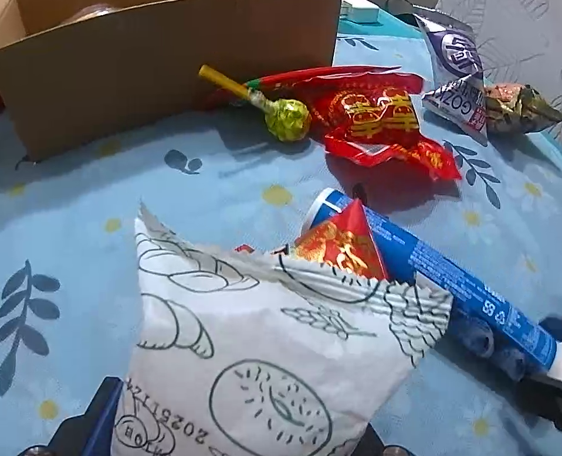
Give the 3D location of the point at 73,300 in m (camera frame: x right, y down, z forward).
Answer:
(-0.091, 0.030, 0.137)

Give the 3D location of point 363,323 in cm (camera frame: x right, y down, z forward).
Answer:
(2.0, 2.2, 8.2)

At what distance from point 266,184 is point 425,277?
0.320 ft

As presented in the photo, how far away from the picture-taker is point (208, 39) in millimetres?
194

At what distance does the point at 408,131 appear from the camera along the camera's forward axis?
0.21 m

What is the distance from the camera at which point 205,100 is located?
231 mm

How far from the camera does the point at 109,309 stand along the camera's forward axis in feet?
0.45

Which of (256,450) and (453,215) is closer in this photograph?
(256,450)

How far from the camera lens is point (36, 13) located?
0.896 feet

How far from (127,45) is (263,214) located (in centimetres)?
12.2

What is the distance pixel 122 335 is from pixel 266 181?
0.359 ft

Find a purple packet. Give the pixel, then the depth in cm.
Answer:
(457, 53), 25.1 cm

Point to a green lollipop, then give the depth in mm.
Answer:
(287,117), 205 mm

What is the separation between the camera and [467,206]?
208mm

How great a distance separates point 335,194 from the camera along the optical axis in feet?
0.50

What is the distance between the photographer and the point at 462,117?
10.42 inches

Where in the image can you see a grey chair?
(554,23)

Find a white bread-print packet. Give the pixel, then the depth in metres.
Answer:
(261, 363), 0.069 metres

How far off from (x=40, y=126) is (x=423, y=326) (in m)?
0.22

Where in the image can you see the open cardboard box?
(167, 41)

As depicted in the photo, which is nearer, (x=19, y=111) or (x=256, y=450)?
(x=256, y=450)

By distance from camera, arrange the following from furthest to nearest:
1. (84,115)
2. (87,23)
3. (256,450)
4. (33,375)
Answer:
(84,115)
(87,23)
(33,375)
(256,450)
